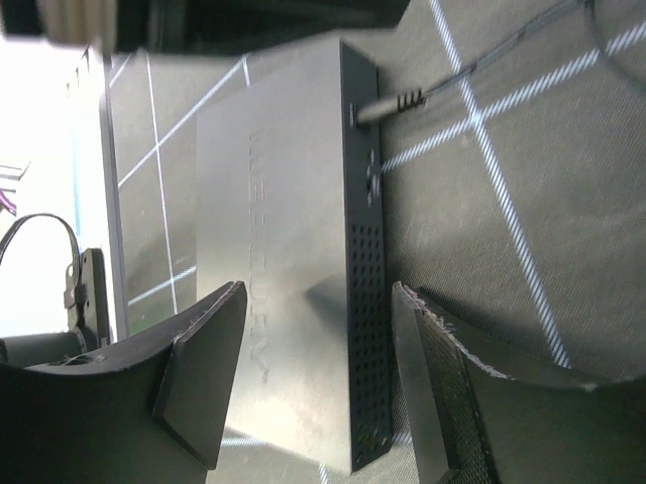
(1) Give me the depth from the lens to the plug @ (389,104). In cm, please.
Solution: 14.5 cm
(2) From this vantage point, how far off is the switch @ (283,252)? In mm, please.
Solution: 162 mm
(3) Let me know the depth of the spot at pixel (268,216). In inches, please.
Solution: 6.7 in
